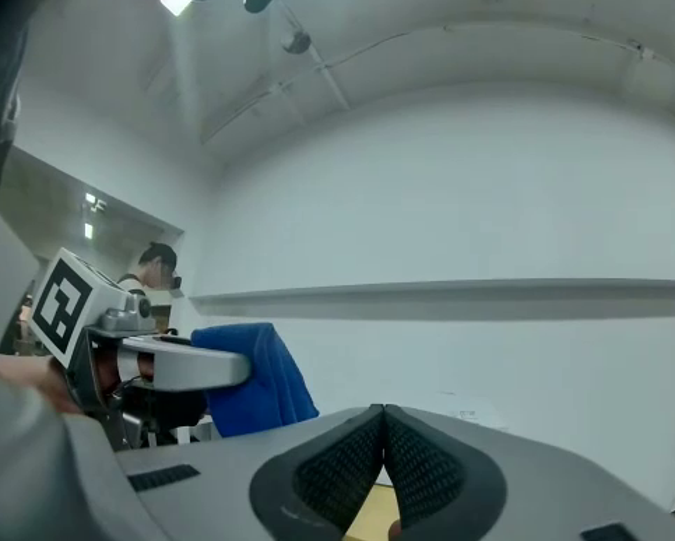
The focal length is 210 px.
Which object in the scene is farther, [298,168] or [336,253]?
[298,168]

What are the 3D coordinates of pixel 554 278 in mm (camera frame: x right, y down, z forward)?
(842, 4, 566)

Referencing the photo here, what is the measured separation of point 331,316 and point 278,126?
1.949 m

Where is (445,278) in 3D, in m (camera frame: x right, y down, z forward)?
(0.440, 0.027, 0.793)

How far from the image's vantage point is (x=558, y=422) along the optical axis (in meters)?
0.440

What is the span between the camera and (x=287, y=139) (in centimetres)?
194.6

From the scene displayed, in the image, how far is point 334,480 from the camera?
0.058 meters

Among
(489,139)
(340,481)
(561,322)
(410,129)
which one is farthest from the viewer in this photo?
(410,129)

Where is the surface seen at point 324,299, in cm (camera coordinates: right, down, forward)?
(-7.6, 17.2, 124.9)

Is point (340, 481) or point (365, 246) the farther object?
point (365, 246)

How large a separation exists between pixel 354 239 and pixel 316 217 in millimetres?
339

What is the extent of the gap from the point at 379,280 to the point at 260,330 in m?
0.815

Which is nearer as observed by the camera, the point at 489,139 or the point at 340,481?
the point at 340,481

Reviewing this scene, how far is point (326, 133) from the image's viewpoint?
163.8cm

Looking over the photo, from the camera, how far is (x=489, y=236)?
0.754 m

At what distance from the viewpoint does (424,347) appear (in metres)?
0.878

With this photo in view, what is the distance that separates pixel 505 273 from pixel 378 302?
62.6 cm

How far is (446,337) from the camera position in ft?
2.759

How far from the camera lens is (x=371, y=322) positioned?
3.469 ft

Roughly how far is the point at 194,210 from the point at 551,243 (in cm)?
288.8

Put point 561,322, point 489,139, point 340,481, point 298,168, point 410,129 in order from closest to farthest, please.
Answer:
1. point 340,481
2. point 561,322
3. point 489,139
4. point 410,129
5. point 298,168

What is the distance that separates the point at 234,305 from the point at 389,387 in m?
1.383

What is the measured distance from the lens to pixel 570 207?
591 millimetres
